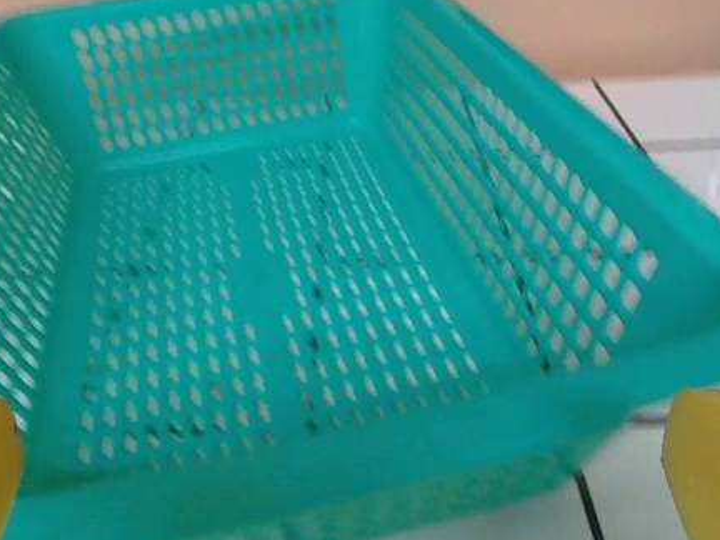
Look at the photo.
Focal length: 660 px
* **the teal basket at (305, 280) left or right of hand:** left
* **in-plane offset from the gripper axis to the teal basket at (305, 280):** 1 cm left, 12 cm down
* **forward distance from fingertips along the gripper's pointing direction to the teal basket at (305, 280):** 21 cm
